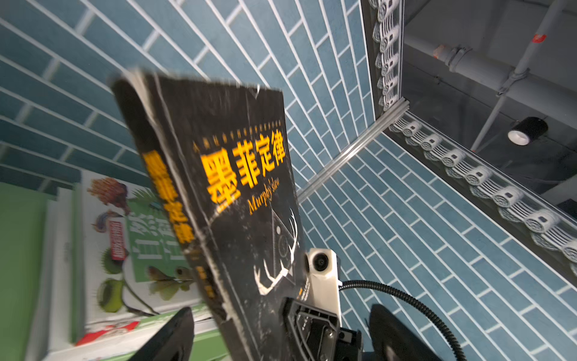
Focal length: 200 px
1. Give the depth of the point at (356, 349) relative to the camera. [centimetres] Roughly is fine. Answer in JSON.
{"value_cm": 19}
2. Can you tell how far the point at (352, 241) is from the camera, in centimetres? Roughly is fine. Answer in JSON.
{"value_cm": 71}
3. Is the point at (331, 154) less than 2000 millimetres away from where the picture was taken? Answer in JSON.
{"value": true}
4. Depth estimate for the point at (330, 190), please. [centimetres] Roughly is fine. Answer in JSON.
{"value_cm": 80}
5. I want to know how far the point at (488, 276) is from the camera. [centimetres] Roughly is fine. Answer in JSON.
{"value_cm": 52}
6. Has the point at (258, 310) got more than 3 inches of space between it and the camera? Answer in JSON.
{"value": true}
